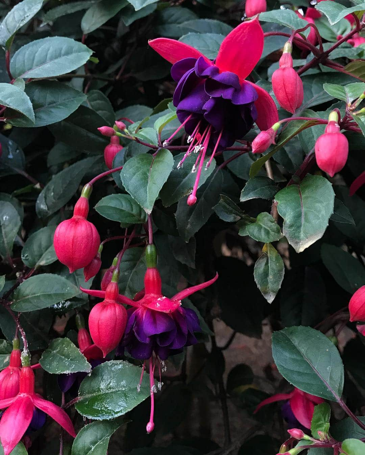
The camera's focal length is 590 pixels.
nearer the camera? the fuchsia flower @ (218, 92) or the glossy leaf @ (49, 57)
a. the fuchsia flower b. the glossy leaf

a.

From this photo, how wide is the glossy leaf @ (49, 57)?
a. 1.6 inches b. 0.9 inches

b.

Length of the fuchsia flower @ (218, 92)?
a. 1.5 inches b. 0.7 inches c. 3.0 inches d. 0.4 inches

c.

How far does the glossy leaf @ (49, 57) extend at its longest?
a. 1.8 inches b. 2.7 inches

a.

